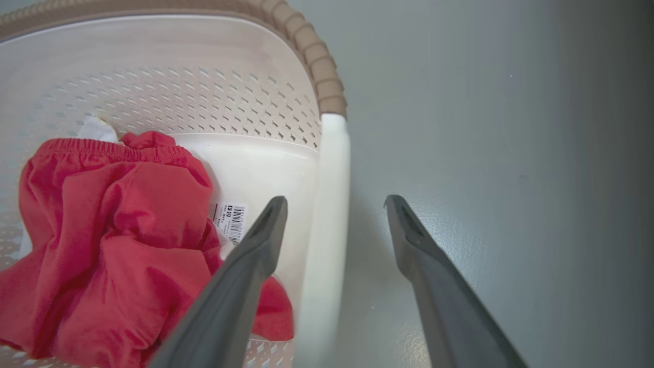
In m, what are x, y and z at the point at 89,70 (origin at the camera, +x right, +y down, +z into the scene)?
(-0.156, -0.075, 0.158)

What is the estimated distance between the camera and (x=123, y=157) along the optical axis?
183mm

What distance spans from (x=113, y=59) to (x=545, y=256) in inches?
12.77

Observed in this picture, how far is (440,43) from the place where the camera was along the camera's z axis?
0.229 metres

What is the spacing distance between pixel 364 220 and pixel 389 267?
0.042 m

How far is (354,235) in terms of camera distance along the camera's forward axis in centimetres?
21.2

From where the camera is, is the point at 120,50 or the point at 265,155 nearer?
the point at 120,50

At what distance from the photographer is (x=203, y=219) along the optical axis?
0.619 feet

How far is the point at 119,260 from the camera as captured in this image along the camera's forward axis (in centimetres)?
14.1

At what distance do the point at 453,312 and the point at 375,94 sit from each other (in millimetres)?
207

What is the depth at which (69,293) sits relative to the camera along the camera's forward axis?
0.483 feet

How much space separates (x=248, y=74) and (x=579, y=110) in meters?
0.254

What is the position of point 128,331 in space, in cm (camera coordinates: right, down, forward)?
(-11.2, 8.4, 13.7)

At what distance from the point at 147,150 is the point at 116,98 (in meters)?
0.043

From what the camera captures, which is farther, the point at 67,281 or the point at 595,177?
the point at 595,177

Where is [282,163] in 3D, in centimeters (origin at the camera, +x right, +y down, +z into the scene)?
(-3.8, -1.7, 22.0)

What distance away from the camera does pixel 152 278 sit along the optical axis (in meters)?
0.143

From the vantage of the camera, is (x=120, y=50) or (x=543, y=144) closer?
(x=120, y=50)

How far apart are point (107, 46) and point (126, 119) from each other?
77 millimetres

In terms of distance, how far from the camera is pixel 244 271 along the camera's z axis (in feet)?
0.239

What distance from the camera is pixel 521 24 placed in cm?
21.5
